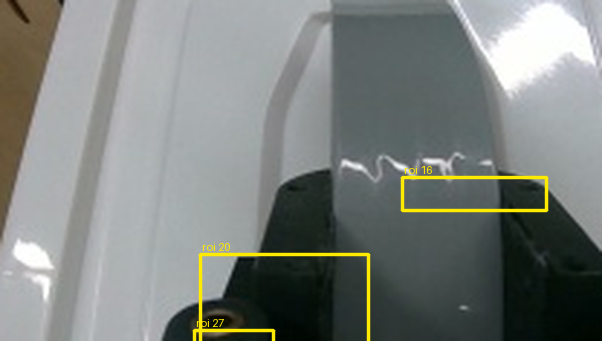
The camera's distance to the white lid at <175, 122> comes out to 15.8 cm.
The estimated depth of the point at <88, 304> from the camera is 13.1 cm.
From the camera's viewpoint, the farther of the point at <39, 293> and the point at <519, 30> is the point at <519, 30>.
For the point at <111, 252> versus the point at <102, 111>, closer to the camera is the point at <111, 252>.
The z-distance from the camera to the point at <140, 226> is 14.1 cm.
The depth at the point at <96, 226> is 14.4 cm.
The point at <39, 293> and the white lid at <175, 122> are 5.2 cm apart.
